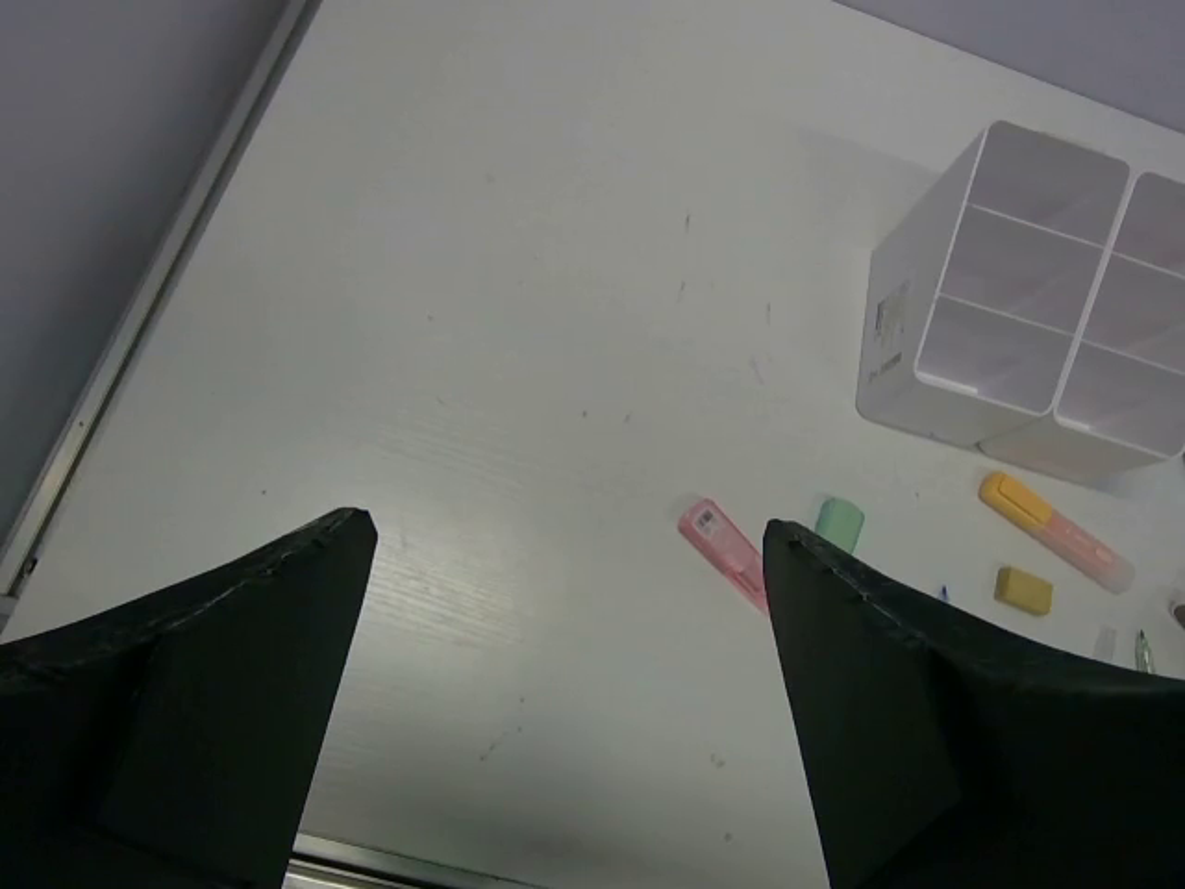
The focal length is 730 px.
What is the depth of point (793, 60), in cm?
58.2
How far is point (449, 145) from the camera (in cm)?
50.1
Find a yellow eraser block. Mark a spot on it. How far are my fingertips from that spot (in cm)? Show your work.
Where the fingertips would meet: pixel (563, 532), depth ≈ 14.9 cm
Yellow eraser block: pixel (1019, 588), depth ≈ 47.2 cm
Forward = object depth - fingertip depth = 47.2 - 14.9 = 32.3 cm
Right of the fingertips ≈ 28.5 cm
Down from the fingertips ≈ 7.3 cm
Straight-line distance = √(forward² + right² + down²) = √(32.3² + 28.5² + 7.3²) = 43.7 cm
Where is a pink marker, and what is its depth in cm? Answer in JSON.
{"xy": [706, 526], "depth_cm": 44.2}
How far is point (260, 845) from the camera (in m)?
0.10
